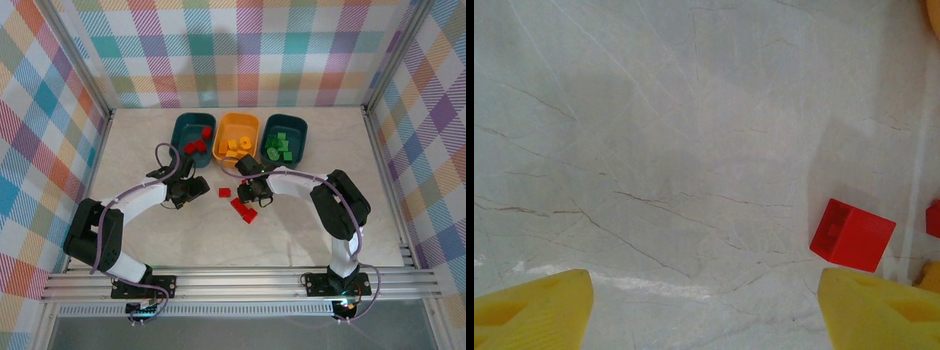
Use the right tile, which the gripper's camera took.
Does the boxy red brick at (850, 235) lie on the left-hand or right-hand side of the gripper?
Right

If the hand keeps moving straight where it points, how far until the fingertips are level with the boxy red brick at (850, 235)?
5.2 centimetres

